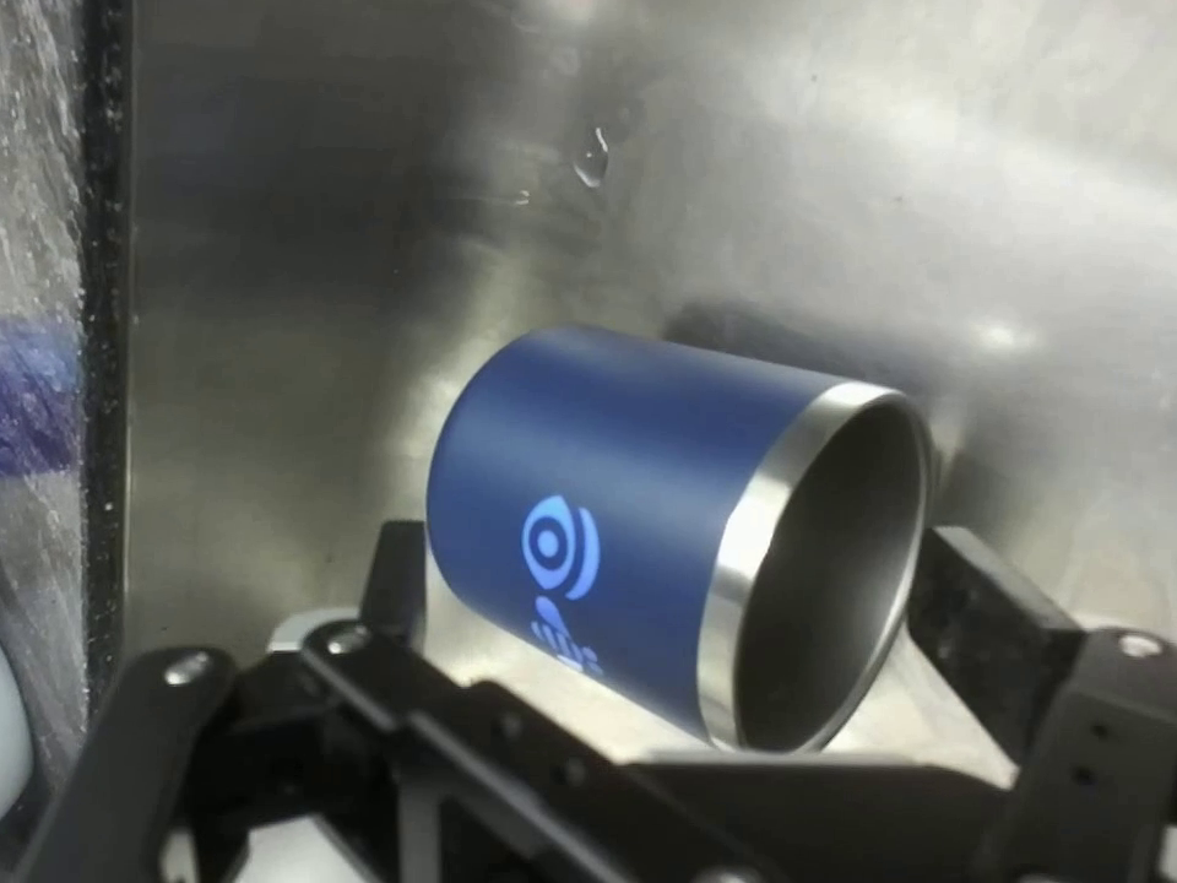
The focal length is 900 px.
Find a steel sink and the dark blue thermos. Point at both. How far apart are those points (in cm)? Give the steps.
Steel sink: pixel (276, 245), depth: about 29.9 cm
Dark blue thermos: pixel (609, 502), depth: about 21.9 cm
Difference across the image: about 13.0 cm
Depth difference = 29.9 - 21.9 = 8.0 cm
Total distance = sqrt(difference across the image^2 + depth difference^2) = sqrt(13.0^2 + 8.0^2) = 15.3 cm
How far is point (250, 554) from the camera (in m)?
0.369
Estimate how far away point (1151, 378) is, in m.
0.199
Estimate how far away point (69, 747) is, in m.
0.383
